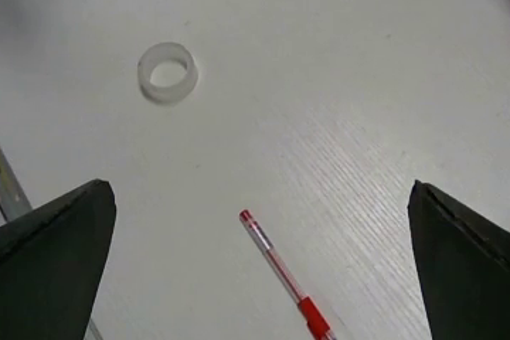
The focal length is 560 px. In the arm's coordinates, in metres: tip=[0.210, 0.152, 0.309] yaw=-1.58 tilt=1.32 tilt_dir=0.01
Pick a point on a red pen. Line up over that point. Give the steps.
Red pen: at (320, 330)
Spot straight below the gripper: (304, 317)
Error right in the image ≈ 0.012 m
Error up in the image ≈ -0.010 m
Image right, in the arm's axes = (cos(yaw), sin(yaw)) = (cos(-1.58), sin(-1.58)) = (-0.009, -1.000)
Image up, in the arm's axes = (-sin(yaw), cos(yaw)) = (1.000, -0.009)
Move = error right × image right + error up × image up = 0.012 × (-0.009, -1.000) + (-0.010) × (1.000, -0.009) = (-0.010, -0.012) m
Target = tip + move = (0.210, 0.152) + (-0.010, -0.012) = (0.200, 0.140) m
Distance to move = √((-0.010)² + (-0.012)²) = 0.016 m
Lined up to begin with (within 0.02 m)? 0.016 < 0.02, so yes
